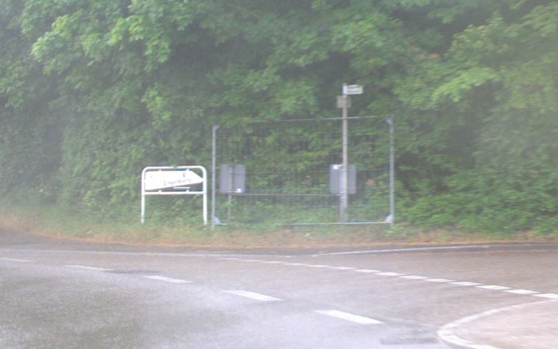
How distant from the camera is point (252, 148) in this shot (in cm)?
3200

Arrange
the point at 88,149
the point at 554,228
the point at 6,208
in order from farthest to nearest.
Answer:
the point at 6,208 > the point at 88,149 > the point at 554,228

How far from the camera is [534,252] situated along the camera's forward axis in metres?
26.7

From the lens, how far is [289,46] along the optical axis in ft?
100

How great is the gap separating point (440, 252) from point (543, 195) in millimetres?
2684

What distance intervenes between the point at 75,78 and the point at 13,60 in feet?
5.44

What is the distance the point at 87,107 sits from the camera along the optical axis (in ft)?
115

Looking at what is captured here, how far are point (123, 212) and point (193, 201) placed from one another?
198 centimetres

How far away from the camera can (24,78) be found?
115ft

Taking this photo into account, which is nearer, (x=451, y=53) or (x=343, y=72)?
(x=451, y=53)

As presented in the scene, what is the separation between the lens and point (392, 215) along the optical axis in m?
30.4

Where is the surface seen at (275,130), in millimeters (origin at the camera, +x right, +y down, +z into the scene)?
(-59, -767, 31758)

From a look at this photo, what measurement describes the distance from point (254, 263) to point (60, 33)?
1110 cm

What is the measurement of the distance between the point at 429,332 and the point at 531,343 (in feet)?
6.20

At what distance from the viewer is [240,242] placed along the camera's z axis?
30.8 meters

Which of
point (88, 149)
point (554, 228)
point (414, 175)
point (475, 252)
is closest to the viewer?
point (475, 252)

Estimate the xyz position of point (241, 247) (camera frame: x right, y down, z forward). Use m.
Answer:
(-0.62, 1.20, 29.66)

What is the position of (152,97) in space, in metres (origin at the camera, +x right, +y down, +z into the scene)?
(-2.27, -1.37, 32.28)

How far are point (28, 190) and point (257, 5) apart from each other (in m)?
9.02

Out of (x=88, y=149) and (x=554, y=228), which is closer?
(x=554, y=228)

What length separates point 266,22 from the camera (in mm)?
30500

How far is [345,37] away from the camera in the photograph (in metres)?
30.2

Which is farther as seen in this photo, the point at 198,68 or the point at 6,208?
the point at 6,208
